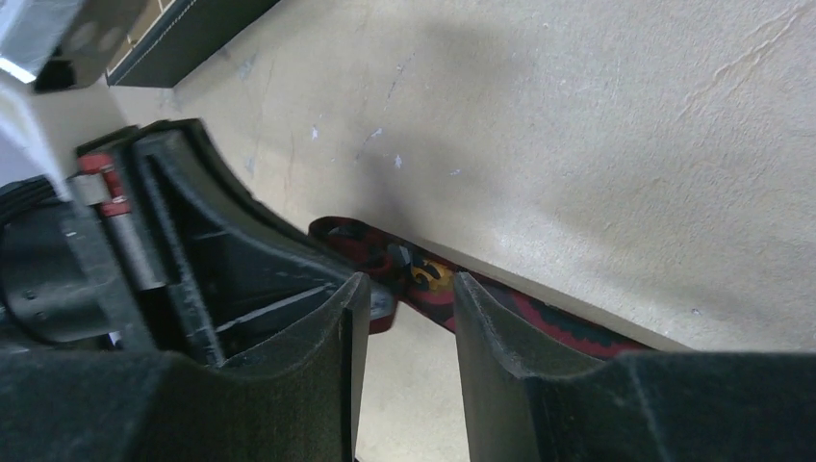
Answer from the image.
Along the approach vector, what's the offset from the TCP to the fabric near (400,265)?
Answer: 0.046 m
